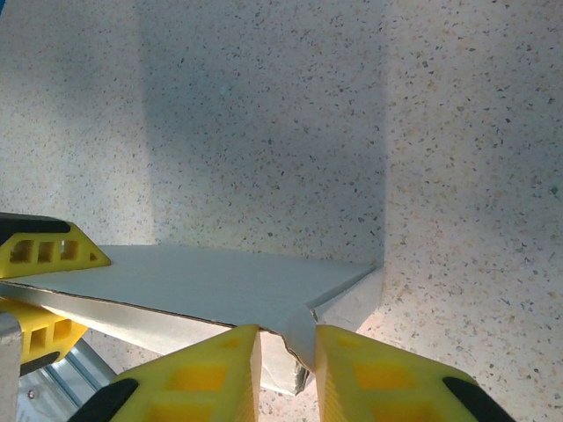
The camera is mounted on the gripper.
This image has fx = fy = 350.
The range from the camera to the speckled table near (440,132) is 22.2 centimeters.
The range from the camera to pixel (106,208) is 35.5 centimeters.
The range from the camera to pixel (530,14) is 20.8 centimeters.
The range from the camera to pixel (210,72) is 31.4 centimeters.
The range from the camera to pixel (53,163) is 40.6 centimeters.
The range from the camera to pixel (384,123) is 23.9 centimeters.
